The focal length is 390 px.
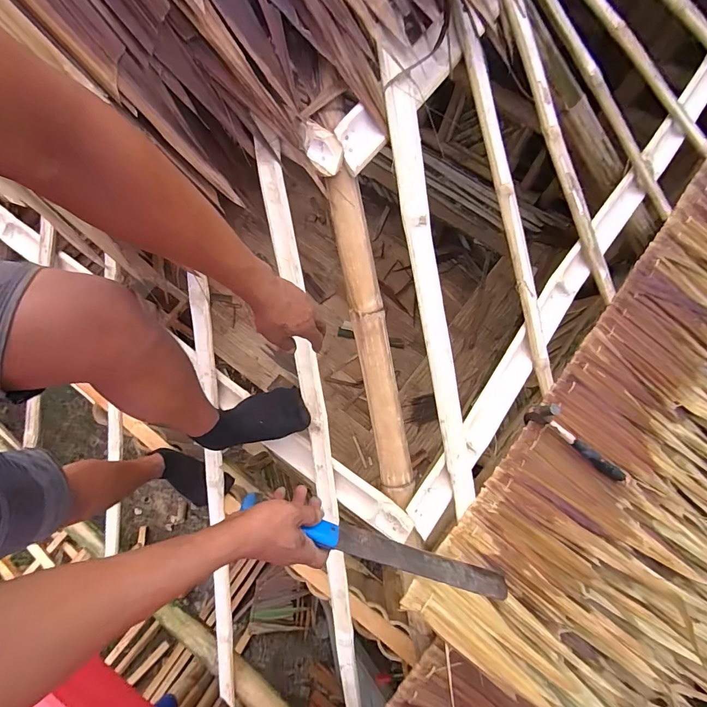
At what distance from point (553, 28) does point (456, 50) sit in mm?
274

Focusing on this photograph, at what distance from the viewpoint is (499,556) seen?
0.746 m

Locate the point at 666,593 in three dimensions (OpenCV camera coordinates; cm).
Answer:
(65.4, 50.2, 80.9)

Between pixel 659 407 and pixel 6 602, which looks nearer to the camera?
pixel 6 602

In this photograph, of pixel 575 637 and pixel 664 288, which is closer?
pixel 575 637

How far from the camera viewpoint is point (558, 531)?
785 mm

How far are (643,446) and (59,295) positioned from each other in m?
1.070

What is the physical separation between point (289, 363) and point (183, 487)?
2001 millimetres

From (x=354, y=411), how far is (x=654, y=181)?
219.7cm

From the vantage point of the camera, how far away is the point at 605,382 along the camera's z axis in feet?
2.777

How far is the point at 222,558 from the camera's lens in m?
0.382

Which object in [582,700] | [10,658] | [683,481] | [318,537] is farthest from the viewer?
[683,481]

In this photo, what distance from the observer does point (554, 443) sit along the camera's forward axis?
798 millimetres

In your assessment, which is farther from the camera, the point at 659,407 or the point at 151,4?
the point at 659,407

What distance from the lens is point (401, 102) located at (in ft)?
1.992

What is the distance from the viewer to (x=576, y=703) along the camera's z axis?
29.32 inches

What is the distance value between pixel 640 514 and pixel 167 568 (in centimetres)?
93.4

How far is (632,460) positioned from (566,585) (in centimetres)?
30.2

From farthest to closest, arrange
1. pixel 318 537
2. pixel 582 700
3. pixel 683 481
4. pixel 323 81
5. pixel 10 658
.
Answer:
1. pixel 683 481
2. pixel 582 700
3. pixel 323 81
4. pixel 318 537
5. pixel 10 658

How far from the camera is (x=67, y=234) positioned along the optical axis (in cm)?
48.9

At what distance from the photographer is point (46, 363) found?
13.27 inches

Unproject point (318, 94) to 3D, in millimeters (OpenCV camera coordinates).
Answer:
(-54, -405, 606)

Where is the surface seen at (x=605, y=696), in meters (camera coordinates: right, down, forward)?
(0.541, 0.737, 0.832)
